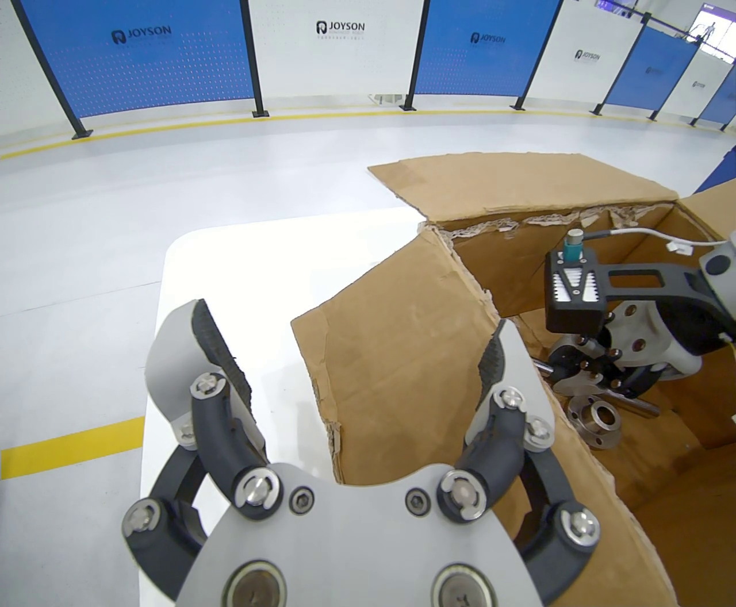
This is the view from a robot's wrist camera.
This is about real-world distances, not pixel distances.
The straight-line distance between point <380, 460> and point <586, 72> is 4.75 meters.
In camera coordinates, point <113, 84> has a depth of 1.74 meters.
The distance between the lens and point <602, 168> is 0.28 meters.
Between point <559, 69> and point <442, 31>, the one more in the foreground is point <442, 31>.
The distance from point <559, 69> to point <602, 168> is 4.04 meters.
Straight-line distance, point <113, 84> to point <562, 377>: 2.93 meters.
Between point <562, 377> and point <380, 460>, the object deeper in the scene is point <562, 377>.
From the lens, point <586, 72> is about 2.88 meters away.
